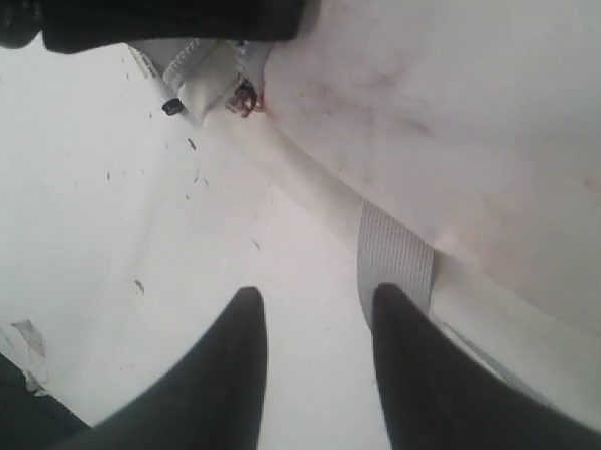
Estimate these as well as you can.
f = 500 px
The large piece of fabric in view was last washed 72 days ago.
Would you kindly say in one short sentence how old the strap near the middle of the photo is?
I can't tell the strap's age from the photo.
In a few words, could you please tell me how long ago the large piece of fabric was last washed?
72 days ago
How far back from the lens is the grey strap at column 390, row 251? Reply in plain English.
Roughly 23.6 cm.
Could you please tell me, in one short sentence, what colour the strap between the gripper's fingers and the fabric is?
The strap is grey.
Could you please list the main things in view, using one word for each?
Fabric, strap, gripper, specks
